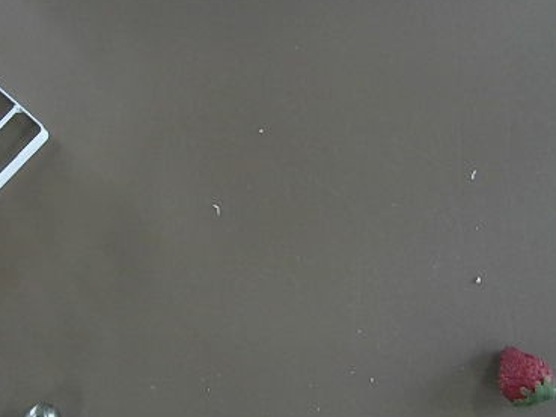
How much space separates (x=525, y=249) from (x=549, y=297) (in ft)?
0.112

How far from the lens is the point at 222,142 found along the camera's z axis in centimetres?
48.4

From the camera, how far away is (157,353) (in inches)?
17.80

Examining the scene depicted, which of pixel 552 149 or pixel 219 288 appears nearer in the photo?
pixel 219 288

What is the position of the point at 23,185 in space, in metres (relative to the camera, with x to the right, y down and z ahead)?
(-0.175, -0.015, 0.468)

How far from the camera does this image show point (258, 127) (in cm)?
48.9

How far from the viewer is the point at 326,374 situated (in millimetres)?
458

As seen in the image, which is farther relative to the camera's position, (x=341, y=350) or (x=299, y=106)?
(x=299, y=106)

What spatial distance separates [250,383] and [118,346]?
89 mm

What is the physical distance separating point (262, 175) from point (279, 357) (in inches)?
4.80

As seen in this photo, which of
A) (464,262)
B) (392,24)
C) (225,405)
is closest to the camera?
(225,405)

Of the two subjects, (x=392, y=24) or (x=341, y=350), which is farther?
(x=392, y=24)

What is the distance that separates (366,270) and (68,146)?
22.0cm

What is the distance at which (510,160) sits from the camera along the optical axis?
19.53 inches

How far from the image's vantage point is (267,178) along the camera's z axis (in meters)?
0.481

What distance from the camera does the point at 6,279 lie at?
0.454m

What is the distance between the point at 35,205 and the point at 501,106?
1.082 feet

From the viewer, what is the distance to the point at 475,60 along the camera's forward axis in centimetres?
51.0

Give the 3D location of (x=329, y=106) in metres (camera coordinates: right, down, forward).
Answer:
(0.036, -0.072, 0.495)

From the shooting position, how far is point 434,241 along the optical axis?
481 mm

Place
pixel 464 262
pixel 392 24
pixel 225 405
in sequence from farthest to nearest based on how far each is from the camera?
pixel 392 24 → pixel 464 262 → pixel 225 405

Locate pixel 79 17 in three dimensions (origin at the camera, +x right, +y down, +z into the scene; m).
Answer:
(-0.144, -0.139, 0.496)

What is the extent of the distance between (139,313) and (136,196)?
0.079 m
